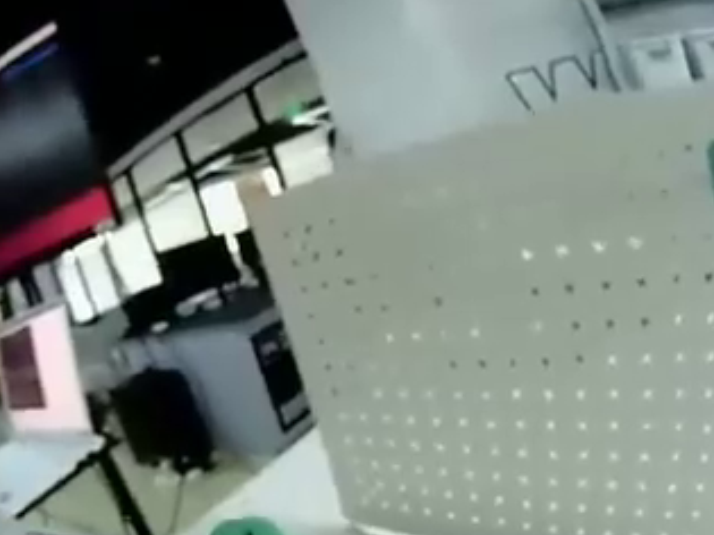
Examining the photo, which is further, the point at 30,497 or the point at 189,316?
the point at 189,316

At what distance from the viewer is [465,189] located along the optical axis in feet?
1.080

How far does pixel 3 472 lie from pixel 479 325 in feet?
2.620

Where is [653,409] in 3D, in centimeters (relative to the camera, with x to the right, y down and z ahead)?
(21.6, 8.5, 28.3)

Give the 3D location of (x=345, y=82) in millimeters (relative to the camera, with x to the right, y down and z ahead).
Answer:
(-24, -1130, 2794)

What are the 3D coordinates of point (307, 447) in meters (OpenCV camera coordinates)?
(-0.074, 0.286, 0.725)

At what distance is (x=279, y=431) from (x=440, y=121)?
76.06 inches

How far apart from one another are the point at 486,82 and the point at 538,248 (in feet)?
8.589

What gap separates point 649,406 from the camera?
285mm

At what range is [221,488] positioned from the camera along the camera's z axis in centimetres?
223.3

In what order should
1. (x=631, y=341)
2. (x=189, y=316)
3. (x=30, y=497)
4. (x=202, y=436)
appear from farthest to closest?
(x=189, y=316)
(x=202, y=436)
(x=30, y=497)
(x=631, y=341)

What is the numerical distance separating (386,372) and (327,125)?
3595mm

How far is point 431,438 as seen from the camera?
1.308 feet

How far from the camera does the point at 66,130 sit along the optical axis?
0.563m

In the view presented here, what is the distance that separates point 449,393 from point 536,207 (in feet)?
0.541

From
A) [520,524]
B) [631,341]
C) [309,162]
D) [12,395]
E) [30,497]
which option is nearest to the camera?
[631,341]

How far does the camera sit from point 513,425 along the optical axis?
351mm

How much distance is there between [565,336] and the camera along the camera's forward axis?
313 mm

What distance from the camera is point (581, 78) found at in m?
2.316

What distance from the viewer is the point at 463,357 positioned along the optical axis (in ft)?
1.190

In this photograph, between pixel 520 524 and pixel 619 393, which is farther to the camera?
pixel 520 524

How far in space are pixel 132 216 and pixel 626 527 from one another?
5558 millimetres

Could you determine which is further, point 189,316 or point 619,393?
point 189,316
